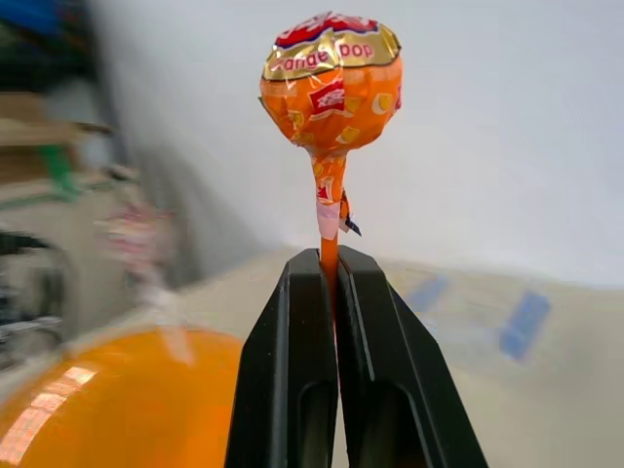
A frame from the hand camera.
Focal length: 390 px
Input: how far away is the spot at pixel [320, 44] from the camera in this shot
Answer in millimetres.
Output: Roughly 86 millimetres.
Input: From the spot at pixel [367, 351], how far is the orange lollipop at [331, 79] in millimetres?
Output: About 56 millimetres apart.
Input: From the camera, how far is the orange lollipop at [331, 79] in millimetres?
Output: 82 millimetres from the camera.
